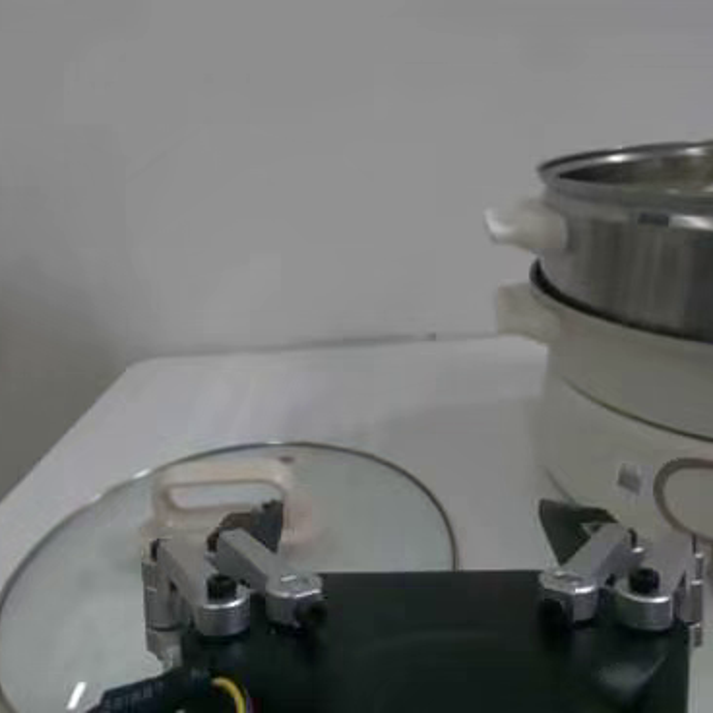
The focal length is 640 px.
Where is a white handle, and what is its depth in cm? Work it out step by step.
Location: (526, 225)
Endpoints: (487, 227), (566, 227)
Span in pixels = 566 - 487 = 79 px
Physical span ≈ 4.7 cm
Distance = focal length · physical span / span in pixels = 640 · 4.7 / 79 = 38.1 cm
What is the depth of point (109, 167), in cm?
68.3
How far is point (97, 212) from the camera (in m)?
0.701
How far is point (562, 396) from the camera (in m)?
0.421
